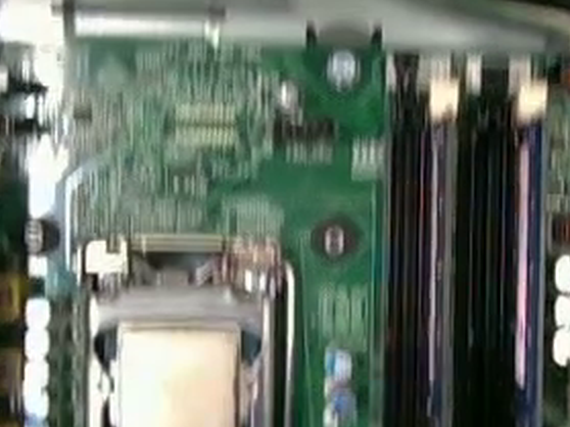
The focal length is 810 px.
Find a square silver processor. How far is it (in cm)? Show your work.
Pixel: (176, 372)
Edge pixels: (115, 394), (240, 394)
Apparent size = 240 − 115 = 125 px
Physical size ≈ 3.0 cm
Distance from the camera = focal length × physical size / apparent size = 810 × 3.0 / 125 = 19.4 cm
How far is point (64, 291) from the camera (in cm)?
20.1
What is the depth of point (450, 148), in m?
0.203
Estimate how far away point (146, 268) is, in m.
0.202
